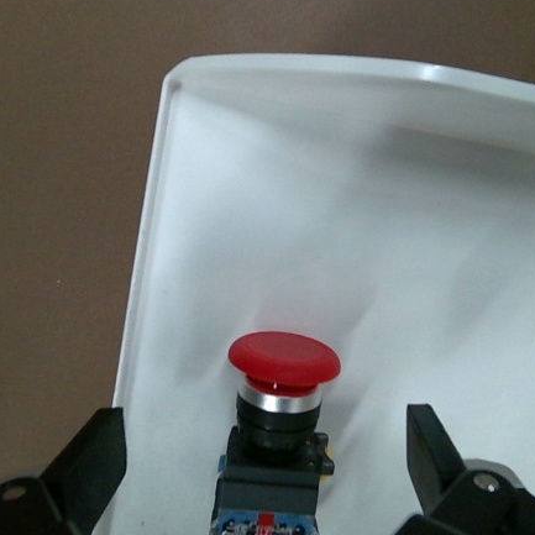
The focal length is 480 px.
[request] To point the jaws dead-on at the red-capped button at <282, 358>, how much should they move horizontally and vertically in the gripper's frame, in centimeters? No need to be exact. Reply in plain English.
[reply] 1 centimeter right and 2 centimeters up to line up with the red-capped button at <282, 358>.
